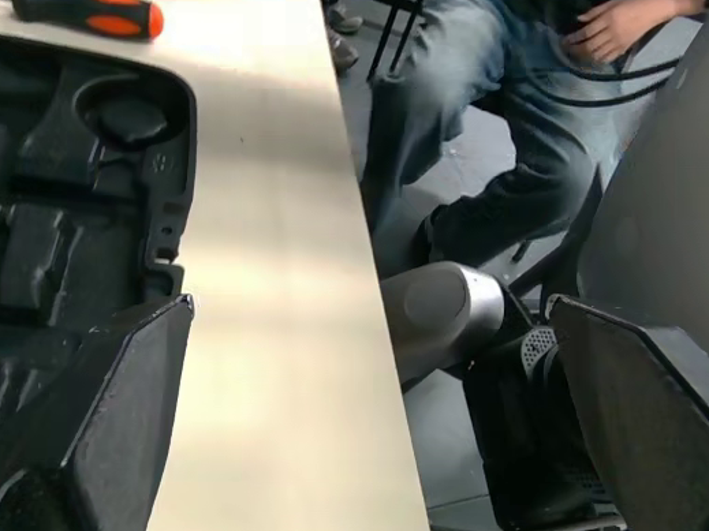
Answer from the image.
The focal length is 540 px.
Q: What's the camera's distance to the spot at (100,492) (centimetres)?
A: About 6 cm from the camera.
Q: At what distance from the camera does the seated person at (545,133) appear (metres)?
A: Roughly 0.91 m.
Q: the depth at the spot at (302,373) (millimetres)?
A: It's roughly 245 mm from the lens.
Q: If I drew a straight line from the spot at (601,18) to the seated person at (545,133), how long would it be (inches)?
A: Straight line: 7 in.
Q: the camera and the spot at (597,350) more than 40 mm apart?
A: Yes
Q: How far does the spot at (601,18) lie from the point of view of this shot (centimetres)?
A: About 88 cm from the camera.
